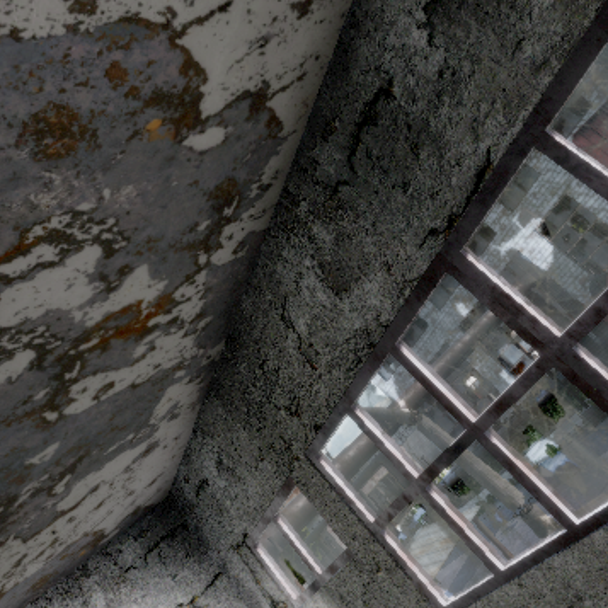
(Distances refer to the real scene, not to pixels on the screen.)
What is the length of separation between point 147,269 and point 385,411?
11.0 metres

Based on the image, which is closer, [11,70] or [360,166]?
[11,70]

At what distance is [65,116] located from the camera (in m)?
3.31

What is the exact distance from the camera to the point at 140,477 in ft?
32.1

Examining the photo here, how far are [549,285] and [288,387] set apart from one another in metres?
17.8

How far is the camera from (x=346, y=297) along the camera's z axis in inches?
230

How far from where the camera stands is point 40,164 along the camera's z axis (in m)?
3.47

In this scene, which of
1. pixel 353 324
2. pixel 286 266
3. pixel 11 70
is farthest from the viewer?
pixel 286 266

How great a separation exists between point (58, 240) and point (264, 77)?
198 centimetres

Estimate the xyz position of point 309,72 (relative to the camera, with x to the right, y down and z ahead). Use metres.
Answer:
(0.05, -2.06, 4.56)

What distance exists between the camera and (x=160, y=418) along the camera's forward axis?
8.41 meters

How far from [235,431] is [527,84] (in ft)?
22.3

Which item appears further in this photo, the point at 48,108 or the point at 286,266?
the point at 286,266

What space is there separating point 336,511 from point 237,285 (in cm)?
330

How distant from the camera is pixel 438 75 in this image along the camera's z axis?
156 inches

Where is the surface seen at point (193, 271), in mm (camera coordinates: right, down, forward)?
(-1127, -383, 5845)

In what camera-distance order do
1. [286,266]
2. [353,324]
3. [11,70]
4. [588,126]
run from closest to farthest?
[11,70] < [353,324] < [286,266] < [588,126]

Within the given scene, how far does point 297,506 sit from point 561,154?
1149 cm

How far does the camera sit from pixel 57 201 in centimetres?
382

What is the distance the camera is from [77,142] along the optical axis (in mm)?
3523

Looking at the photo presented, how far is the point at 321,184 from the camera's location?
538 centimetres

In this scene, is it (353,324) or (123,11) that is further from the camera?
(353,324)

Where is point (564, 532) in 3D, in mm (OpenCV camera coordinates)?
(2394, 2028, 5174)
